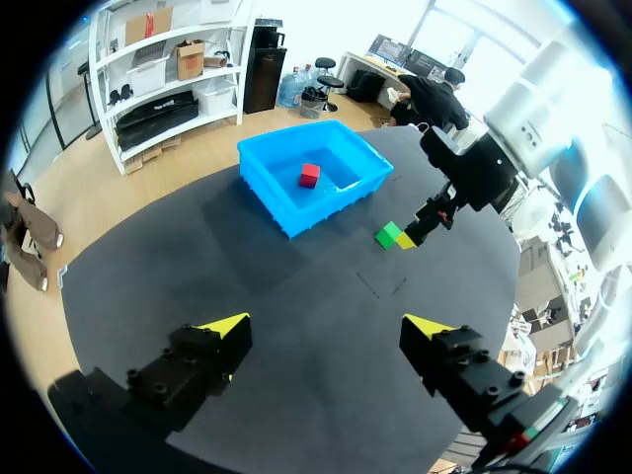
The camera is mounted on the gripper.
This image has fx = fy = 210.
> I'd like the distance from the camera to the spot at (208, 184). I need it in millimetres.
312 millimetres
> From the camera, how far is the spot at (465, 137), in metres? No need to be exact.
2.01 metres
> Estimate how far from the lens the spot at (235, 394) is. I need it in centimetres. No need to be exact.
18 centimetres
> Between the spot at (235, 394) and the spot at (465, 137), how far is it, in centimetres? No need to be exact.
308 centimetres
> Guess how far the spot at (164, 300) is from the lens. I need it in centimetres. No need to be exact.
21 centimetres
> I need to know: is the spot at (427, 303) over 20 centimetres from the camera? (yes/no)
yes
